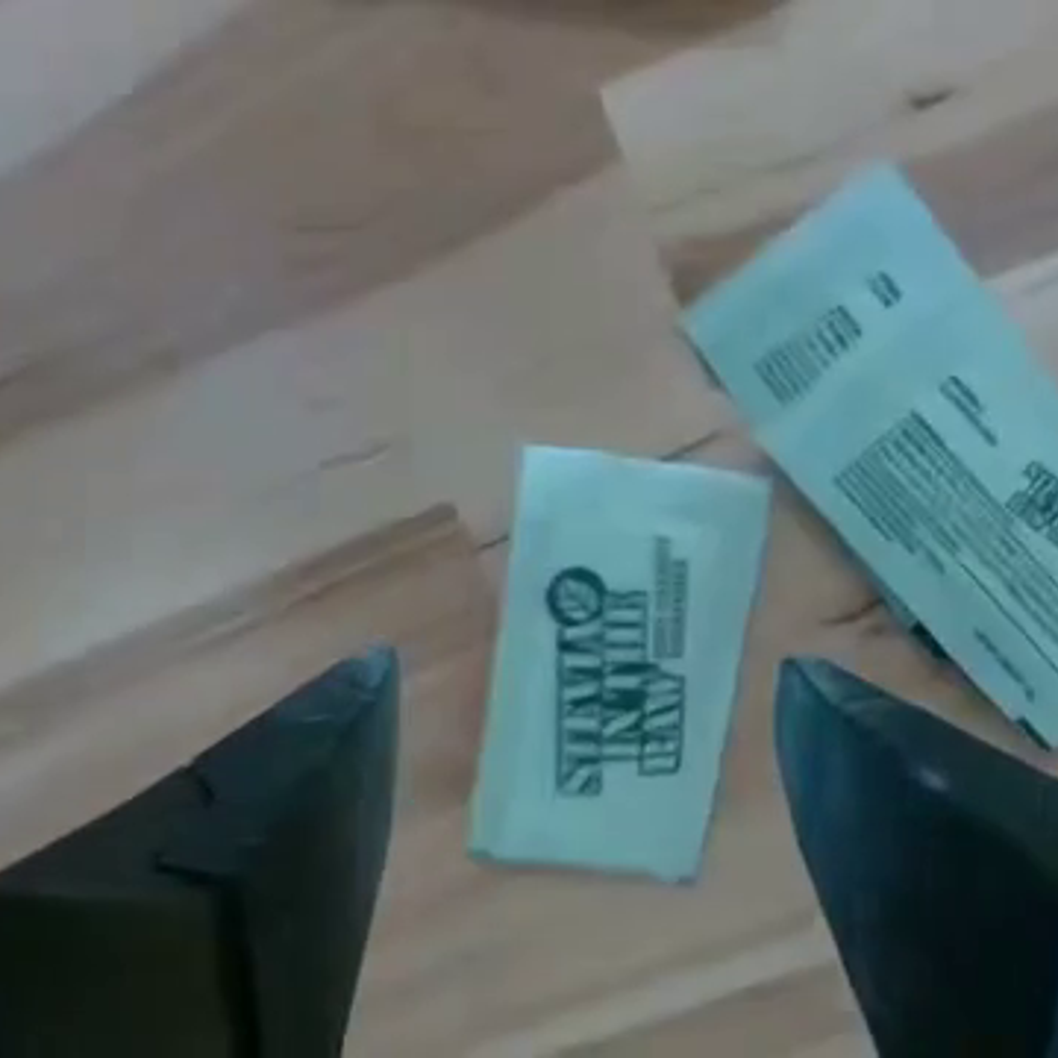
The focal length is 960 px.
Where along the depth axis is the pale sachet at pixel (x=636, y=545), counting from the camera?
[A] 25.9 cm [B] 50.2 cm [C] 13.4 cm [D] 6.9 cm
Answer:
C
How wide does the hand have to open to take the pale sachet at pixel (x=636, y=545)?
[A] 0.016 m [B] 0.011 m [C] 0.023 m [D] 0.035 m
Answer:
D
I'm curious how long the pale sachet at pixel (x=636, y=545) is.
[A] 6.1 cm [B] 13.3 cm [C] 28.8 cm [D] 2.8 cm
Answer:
A
